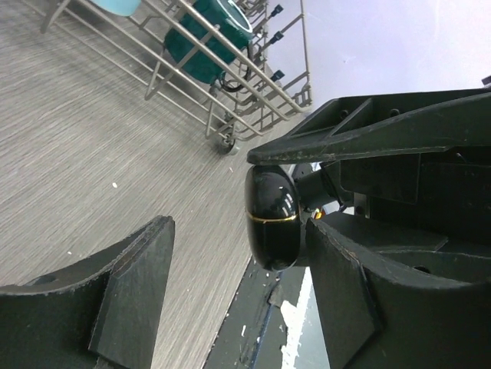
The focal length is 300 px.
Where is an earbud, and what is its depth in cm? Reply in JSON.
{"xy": [271, 196], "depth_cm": 12.0}
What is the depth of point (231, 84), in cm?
42.5
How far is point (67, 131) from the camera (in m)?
0.293
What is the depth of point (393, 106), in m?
0.156
